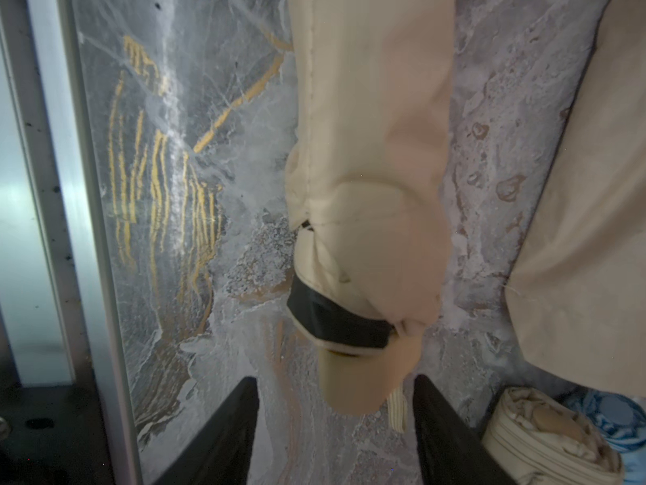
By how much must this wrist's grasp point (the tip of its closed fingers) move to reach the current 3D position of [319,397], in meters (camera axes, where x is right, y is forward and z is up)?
(-0.006, 0.064, -0.035)

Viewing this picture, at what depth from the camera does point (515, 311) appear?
0.469 feet

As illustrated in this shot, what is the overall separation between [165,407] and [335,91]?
0.538ft

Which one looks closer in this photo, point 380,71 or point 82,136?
point 380,71

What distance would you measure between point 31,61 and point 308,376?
16.8 cm

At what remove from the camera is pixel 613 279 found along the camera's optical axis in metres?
0.12

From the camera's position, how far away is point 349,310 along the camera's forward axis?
0.281 feet

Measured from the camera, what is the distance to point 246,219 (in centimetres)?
12.2

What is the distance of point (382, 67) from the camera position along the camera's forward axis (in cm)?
6.1

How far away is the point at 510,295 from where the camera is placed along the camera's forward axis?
0.15 metres

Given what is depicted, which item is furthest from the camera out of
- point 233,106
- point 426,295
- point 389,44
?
point 233,106

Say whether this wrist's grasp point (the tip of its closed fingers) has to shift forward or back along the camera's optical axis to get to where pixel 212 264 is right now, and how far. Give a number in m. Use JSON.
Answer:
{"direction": "forward", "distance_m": 0.030}

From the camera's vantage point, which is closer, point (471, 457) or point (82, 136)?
point (471, 457)

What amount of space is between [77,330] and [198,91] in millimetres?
113

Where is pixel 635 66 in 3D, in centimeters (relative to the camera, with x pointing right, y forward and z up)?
(12.5, 10.3, 6.6)

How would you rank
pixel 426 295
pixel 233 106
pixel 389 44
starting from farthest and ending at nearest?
pixel 233 106, pixel 426 295, pixel 389 44

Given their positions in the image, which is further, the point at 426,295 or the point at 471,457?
the point at 426,295

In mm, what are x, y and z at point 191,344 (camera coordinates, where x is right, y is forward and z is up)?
(-65, 137, -47)

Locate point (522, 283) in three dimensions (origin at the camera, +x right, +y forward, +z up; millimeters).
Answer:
(107, 143, -20)

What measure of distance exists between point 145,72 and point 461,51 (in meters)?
0.13

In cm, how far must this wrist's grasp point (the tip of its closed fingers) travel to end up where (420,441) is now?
3.1

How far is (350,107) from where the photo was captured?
6.6 centimetres

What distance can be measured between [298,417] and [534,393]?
0.15 metres

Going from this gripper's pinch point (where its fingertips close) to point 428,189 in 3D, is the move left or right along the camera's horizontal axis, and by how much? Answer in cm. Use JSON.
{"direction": "right", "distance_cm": 2.7}

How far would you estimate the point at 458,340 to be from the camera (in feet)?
0.54

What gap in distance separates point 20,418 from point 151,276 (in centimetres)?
8.5

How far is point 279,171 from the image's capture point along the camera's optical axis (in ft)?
0.39
